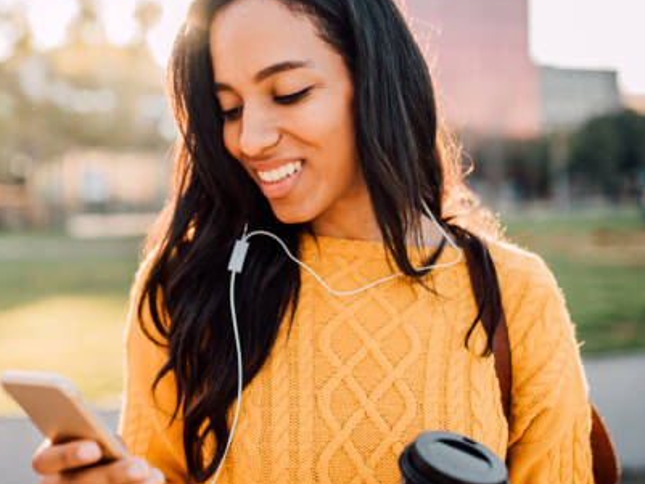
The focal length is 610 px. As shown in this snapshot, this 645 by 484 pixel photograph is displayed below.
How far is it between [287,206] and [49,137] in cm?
2221

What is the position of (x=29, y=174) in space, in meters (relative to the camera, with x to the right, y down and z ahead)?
(-12.03, -2.77, 24.38)

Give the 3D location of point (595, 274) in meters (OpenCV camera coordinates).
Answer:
(4.42, 0.52, 10.32)

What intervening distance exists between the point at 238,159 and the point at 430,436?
3.04 feet

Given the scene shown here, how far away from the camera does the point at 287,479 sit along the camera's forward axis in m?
1.40

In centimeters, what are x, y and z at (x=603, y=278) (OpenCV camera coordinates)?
(433, 57, 982)

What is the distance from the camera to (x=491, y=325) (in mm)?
1502

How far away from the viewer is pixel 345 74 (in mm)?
1518

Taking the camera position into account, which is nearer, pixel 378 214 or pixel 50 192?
pixel 378 214

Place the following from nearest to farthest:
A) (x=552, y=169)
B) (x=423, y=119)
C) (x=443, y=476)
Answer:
(x=443, y=476), (x=423, y=119), (x=552, y=169)

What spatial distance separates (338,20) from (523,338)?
2.92 feet

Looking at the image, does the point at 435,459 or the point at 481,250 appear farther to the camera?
the point at 481,250

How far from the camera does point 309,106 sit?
57.6 inches

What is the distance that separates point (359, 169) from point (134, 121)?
22075 mm

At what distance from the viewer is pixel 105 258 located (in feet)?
41.4

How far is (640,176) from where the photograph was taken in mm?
39472

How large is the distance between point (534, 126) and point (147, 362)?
12712 mm

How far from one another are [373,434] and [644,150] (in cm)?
3630

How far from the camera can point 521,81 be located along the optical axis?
10.6 metres

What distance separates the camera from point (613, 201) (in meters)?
45.9

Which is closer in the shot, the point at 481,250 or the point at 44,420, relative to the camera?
the point at 44,420

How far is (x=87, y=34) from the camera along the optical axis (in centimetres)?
641

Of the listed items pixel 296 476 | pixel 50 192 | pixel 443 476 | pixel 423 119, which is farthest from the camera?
pixel 50 192
